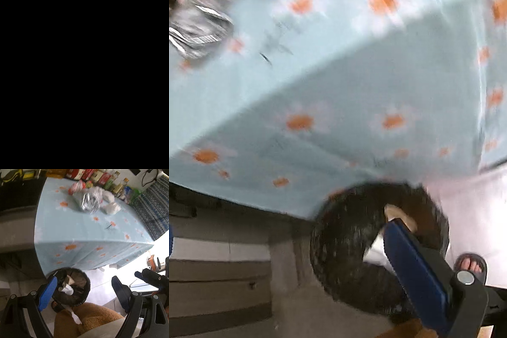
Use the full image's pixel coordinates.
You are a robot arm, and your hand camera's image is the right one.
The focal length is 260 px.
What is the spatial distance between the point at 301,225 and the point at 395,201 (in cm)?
67.4

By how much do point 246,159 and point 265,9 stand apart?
0.522 ft

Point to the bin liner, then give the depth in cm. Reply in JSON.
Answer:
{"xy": [338, 252], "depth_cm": 52.4}

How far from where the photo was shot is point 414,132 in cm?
29.2

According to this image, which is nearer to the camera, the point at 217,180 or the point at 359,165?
the point at 217,180

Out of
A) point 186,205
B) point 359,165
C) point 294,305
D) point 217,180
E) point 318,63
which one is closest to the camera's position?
point 318,63

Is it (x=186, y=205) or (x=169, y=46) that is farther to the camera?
(x=186, y=205)

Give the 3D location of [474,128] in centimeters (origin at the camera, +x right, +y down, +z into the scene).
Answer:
(18.6, -4.9, 31.4)

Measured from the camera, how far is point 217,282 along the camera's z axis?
0.832 metres

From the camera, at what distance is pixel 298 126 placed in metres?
0.232

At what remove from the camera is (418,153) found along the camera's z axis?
14.12 inches

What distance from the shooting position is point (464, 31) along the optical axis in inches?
6.12

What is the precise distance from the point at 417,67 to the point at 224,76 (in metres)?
0.168

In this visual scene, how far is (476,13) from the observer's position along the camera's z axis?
0.463ft

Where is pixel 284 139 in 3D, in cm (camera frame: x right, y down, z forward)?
(-5.1, -2.8, 24.8)

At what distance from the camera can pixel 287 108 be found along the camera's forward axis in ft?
0.662

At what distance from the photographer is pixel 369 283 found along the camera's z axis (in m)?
0.497

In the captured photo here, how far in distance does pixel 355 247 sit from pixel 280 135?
1.254 ft
